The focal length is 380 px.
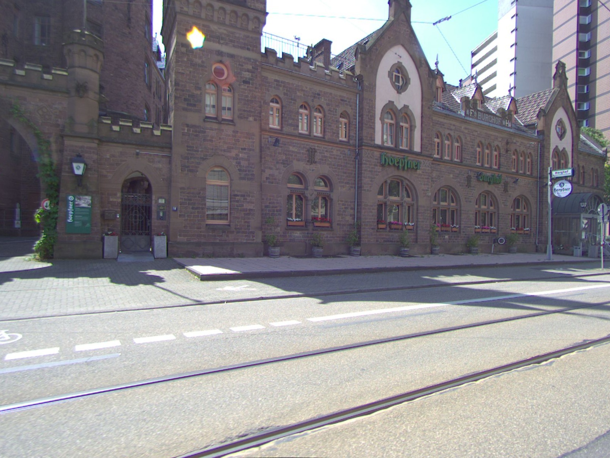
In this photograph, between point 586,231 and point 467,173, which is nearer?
point 467,173

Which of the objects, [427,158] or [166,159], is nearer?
[166,159]

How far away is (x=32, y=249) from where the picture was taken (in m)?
13.5

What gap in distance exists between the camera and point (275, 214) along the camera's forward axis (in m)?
16.4

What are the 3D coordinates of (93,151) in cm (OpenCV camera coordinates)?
(-747, -262, 1294)

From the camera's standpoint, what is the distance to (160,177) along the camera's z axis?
46.2ft

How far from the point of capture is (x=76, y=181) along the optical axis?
12462 mm

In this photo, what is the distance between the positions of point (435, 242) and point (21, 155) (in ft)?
91.5

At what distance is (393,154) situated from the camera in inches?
775

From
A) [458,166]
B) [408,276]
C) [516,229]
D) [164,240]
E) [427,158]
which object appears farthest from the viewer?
[516,229]

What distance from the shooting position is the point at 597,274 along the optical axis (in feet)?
52.1

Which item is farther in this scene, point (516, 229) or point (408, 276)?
point (516, 229)

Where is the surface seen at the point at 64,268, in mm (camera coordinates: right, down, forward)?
(-6948, 1080, 10502)

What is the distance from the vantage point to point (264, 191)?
1611 centimetres

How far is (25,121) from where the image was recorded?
1211 cm

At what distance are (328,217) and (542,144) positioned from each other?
1960 cm

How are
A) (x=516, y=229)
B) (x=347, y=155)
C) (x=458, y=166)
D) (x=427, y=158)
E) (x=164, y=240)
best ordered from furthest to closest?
(x=516, y=229) → (x=458, y=166) → (x=427, y=158) → (x=347, y=155) → (x=164, y=240)

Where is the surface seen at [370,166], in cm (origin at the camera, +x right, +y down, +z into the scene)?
(322, -298, 1890)

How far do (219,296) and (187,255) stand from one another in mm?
6075

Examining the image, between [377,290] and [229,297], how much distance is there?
404 cm

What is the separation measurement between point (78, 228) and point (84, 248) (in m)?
0.67

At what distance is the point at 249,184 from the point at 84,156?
6.01 metres

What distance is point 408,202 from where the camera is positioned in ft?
68.6
